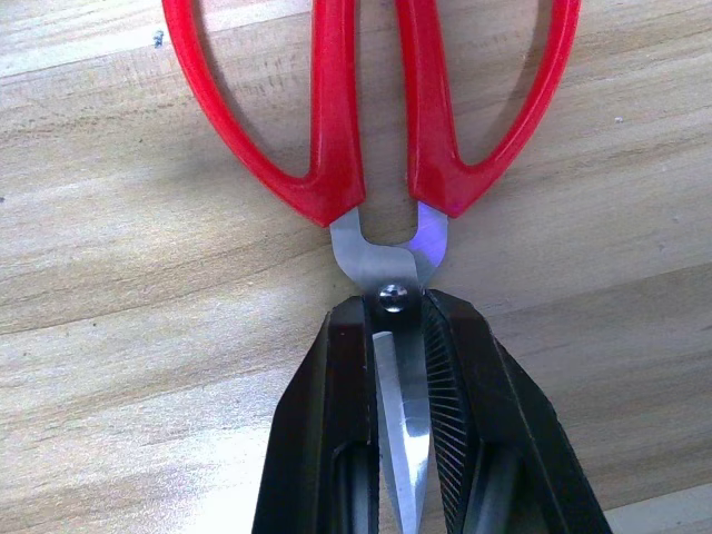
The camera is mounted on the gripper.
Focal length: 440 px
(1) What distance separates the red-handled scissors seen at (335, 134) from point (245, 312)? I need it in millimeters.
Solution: 46 mm.
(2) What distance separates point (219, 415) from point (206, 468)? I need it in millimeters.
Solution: 14 mm.
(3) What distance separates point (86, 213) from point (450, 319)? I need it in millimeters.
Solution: 87 mm.
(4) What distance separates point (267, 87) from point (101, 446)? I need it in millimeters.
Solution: 96 mm.
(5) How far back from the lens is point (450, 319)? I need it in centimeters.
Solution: 8.2 cm.
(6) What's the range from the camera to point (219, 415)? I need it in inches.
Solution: 4.3 in.
